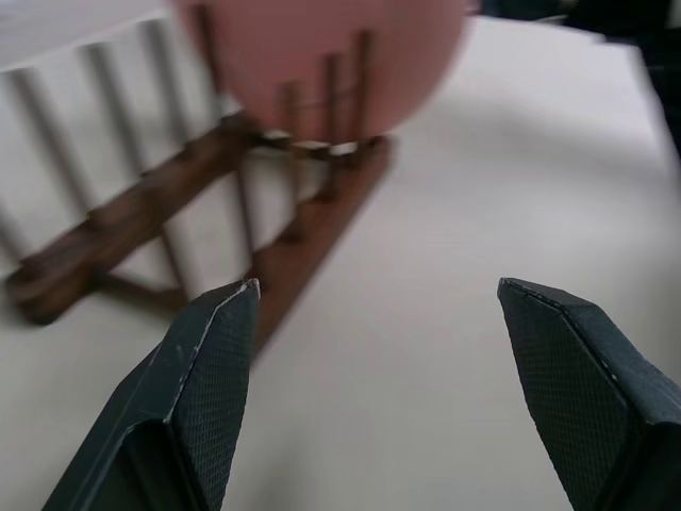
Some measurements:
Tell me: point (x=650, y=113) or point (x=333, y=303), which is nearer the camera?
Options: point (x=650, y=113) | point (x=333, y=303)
point (x=333, y=303)
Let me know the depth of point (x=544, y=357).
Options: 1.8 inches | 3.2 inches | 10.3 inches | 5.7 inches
3.2 inches
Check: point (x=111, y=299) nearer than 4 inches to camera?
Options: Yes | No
No
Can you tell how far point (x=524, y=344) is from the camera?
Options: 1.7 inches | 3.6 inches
3.6 inches
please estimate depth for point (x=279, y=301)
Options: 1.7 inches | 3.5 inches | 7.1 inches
7.1 inches
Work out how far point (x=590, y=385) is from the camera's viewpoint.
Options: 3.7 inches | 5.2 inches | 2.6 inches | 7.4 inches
2.6 inches
